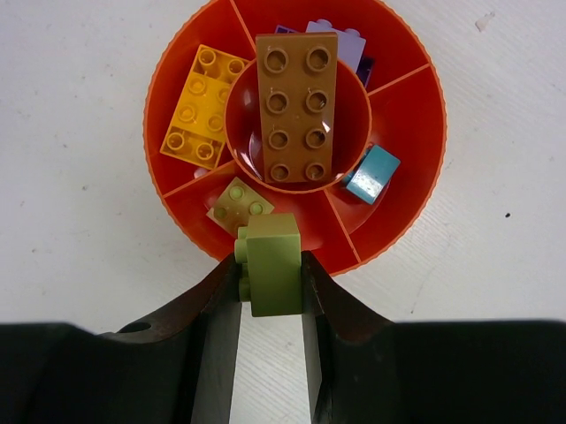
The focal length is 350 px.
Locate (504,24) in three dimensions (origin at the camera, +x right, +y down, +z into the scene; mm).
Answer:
(165, -143, 259)

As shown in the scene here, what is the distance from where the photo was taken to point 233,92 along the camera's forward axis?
0.145 meters

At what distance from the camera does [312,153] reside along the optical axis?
0.155 meters

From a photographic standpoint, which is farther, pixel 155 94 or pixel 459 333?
pixel 155 94

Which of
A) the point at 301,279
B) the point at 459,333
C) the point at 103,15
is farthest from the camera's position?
the point at 103,15

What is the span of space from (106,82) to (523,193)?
32.8cm

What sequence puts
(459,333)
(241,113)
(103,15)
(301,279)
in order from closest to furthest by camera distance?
(459,333), (301,279), (241,113), (103,15)

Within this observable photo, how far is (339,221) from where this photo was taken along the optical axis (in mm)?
169

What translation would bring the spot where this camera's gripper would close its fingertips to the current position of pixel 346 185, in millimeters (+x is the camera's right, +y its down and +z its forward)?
(42, -36, 58)

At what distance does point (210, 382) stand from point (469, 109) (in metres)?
0.268

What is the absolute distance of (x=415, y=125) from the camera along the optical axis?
192 mm

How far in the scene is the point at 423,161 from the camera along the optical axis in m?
0.185

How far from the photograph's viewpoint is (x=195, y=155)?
7.24 inches

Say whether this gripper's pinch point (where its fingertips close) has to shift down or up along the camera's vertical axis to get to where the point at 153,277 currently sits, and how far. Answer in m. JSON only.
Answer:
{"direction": "down", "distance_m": 0.030}

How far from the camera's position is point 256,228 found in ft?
0.451

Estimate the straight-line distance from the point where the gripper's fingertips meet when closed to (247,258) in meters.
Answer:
0.021

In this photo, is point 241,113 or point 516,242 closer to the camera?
point 241,113

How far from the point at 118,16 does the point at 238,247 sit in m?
0.227

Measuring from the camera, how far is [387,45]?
18.3 centimetres

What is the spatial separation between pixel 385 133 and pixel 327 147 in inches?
3.54

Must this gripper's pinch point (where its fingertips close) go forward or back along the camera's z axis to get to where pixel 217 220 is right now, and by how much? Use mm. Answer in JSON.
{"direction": "forward", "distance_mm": 69}

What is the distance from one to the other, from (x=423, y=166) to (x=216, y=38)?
13.0 cm

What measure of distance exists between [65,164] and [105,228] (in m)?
0.056

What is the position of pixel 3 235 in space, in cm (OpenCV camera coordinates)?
(-21.6, 1.6, 26.5)

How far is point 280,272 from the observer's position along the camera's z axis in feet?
0.428

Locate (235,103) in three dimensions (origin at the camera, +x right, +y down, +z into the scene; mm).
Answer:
(-21, -47, 149)
